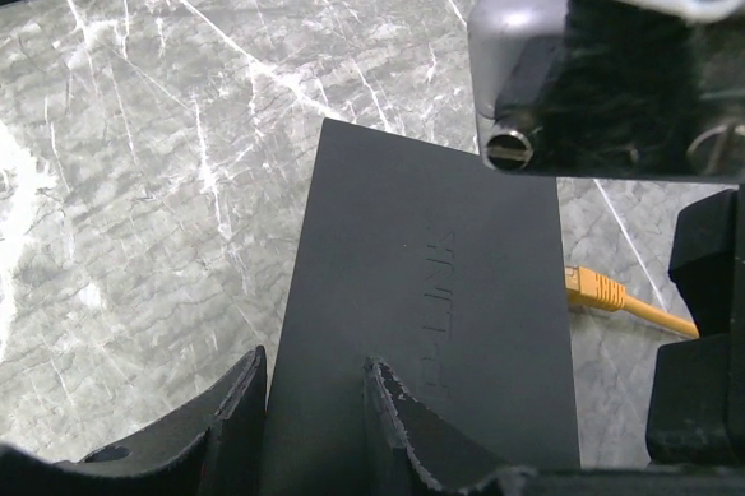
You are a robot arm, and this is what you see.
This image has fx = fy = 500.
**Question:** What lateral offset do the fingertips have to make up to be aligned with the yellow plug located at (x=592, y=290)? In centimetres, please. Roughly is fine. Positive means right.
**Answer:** 10

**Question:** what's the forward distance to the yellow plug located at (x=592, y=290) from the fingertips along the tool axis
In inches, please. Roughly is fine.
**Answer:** 2

